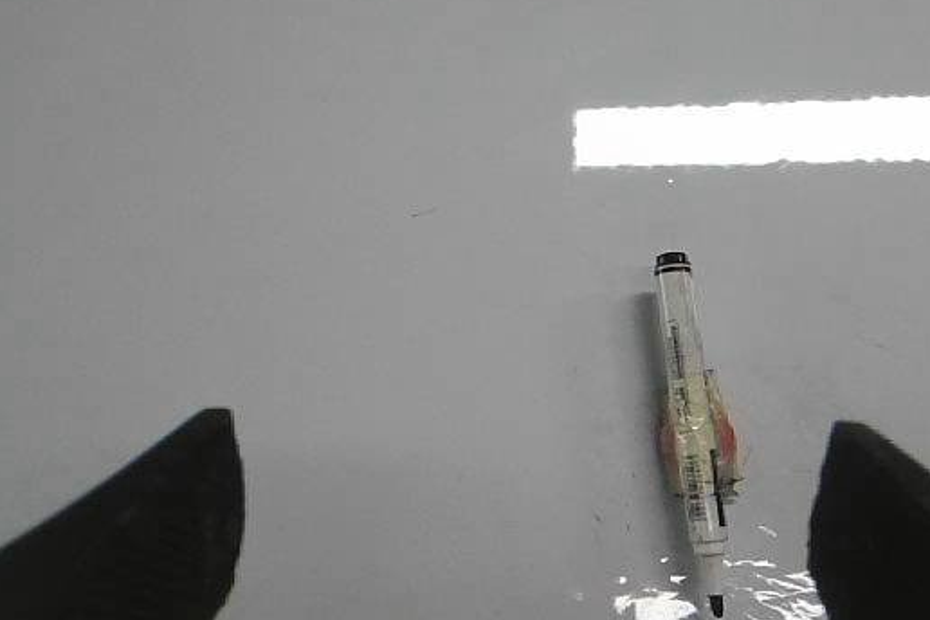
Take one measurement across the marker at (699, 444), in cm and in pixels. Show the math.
Real size ≈ 11.9 cm
Edges: (664, 253), (720, 559)
Size in the image = √((720 − 664)² + (559 − 253)²) = 311 px
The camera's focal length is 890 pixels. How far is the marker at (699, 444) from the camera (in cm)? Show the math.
Depth = focal length × real size / size in the image = 890 × 11.9 / 311 = 34.1 cm
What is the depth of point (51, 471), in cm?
36.1
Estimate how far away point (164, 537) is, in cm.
9.2
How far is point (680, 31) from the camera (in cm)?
43.1
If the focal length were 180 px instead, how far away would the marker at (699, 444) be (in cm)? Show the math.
Depth = focal length × real size / size in the image = 180 × 11.9 / 311 = 6.9 cm
